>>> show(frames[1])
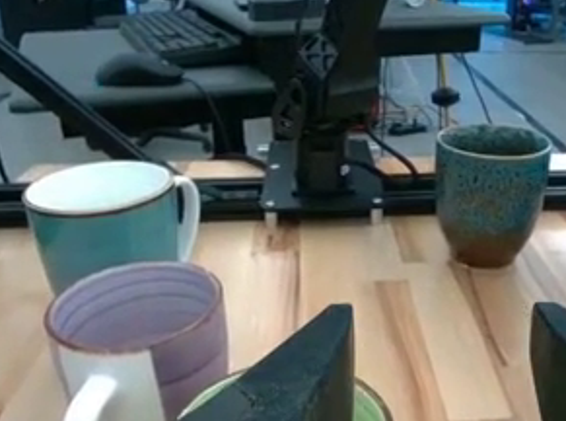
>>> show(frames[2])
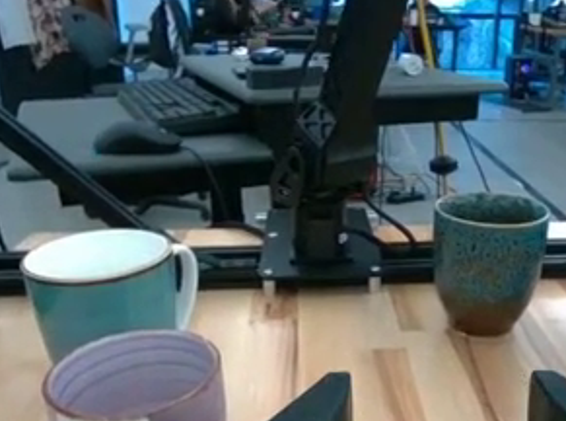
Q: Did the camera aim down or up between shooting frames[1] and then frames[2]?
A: up
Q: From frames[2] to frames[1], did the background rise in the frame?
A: yes
